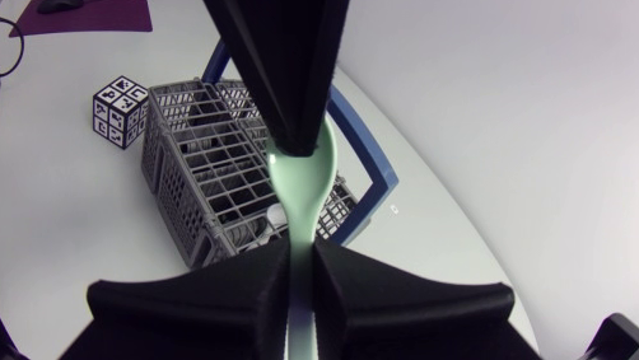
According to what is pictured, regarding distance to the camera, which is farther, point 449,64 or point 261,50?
point 449,64

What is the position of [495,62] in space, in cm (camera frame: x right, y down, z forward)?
(43.3, -27.7, 56.8)

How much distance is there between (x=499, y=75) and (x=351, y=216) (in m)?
0.625

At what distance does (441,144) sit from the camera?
72.2cm

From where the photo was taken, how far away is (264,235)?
0.217 metres

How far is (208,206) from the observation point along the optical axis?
0.648 ft

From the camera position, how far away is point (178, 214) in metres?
0.244

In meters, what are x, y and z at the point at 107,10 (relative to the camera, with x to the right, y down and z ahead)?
(-0.496, -0.396, 0.456)

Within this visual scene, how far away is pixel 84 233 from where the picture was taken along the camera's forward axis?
225 millimetres

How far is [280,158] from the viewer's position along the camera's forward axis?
0.328ft

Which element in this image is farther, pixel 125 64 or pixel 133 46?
pixel 133 46

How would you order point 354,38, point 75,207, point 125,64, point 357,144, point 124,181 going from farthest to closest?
point 354,38, point 125,64, point 124,181, point 75,207, point 357,144

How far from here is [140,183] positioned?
0.299 metres

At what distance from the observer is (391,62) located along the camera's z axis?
0.759 m

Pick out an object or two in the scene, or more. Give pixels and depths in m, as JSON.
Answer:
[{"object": "pale green utensil", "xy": [298, 188], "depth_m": 0.099}]

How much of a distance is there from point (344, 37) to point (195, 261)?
81.4cm

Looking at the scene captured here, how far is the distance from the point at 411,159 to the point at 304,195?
2.167 feet

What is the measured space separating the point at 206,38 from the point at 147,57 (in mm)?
189
